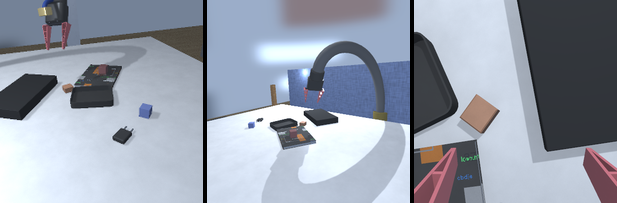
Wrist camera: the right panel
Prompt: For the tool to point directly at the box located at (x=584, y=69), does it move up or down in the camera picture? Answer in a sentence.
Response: Move the hand up.

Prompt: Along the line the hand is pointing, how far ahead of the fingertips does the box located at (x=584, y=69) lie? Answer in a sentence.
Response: I'd say 11.8cm.

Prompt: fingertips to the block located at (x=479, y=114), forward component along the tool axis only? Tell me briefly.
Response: Approximately 12.2cm.

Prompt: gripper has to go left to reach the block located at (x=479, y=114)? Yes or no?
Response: yes

